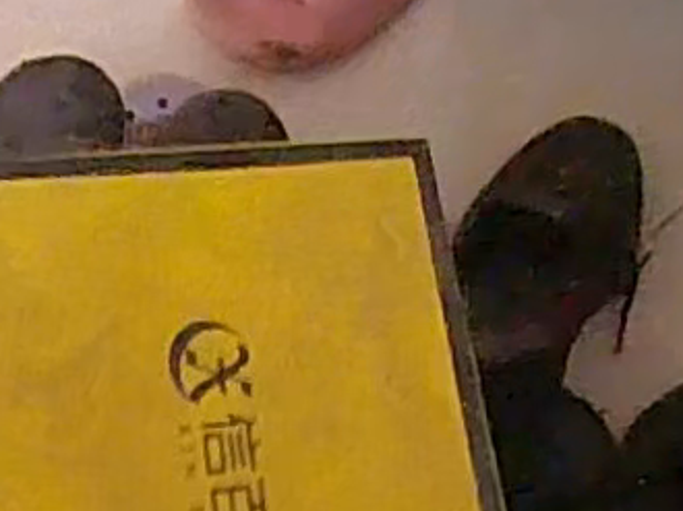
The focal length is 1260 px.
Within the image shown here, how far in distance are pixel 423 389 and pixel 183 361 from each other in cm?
10.9

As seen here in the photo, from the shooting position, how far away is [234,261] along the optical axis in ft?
1.82

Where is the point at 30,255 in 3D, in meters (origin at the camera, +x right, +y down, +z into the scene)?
(-0.130, 0.000, 0.520)

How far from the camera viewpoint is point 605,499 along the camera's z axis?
722mm

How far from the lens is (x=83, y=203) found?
528 millimetres

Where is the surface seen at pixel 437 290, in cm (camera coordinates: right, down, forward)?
(4.3, 1.6, 57.6)

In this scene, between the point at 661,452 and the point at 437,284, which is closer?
the point at 437,284

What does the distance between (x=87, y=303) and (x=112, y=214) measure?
3.9cm

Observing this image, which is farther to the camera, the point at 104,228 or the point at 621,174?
the point at 621,174

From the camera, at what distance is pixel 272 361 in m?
0.56

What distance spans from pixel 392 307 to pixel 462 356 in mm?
39

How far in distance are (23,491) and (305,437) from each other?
12.3cm

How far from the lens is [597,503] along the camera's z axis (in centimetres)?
72.1

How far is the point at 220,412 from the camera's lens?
0.54 meters

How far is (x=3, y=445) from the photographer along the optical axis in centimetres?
51.1

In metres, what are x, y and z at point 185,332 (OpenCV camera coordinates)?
(-0.068, 0.033, 0.543)

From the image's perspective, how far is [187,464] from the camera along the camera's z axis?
1.747 ft

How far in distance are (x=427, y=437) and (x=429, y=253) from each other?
3.30 inches

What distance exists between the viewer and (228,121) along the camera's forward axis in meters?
0.70

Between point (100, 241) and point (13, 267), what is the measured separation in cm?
3.8

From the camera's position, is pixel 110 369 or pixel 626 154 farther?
pixel 626 154
